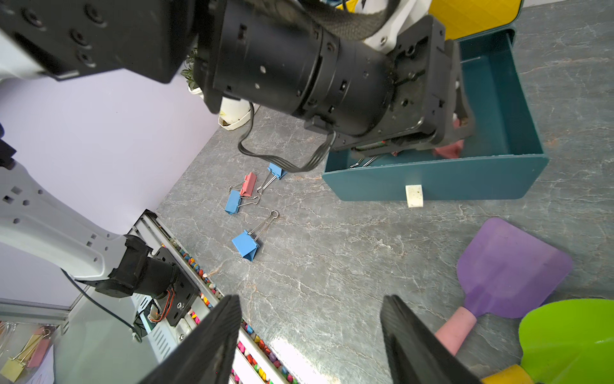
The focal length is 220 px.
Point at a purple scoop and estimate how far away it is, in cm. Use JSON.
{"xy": [510, 269], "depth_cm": 22.6}
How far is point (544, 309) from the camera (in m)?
0.200
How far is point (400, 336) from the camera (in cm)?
7.3
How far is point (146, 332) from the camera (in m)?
0.415
